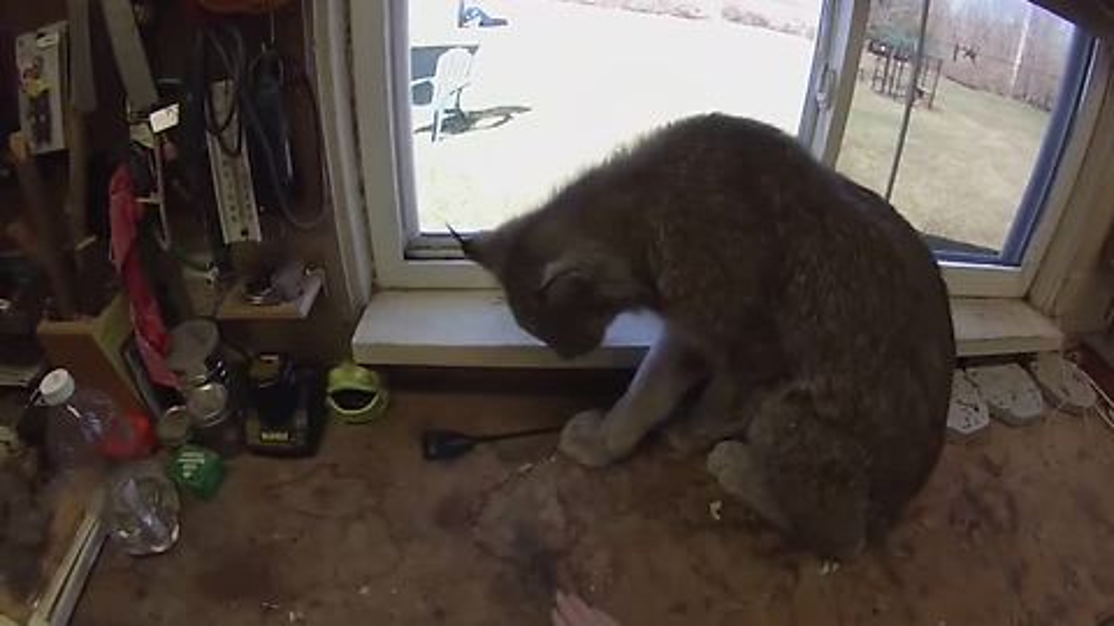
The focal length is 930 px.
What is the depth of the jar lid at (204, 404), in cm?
145.8
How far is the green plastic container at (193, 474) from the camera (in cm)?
142.5
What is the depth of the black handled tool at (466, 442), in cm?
151.8
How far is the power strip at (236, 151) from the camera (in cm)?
130.5
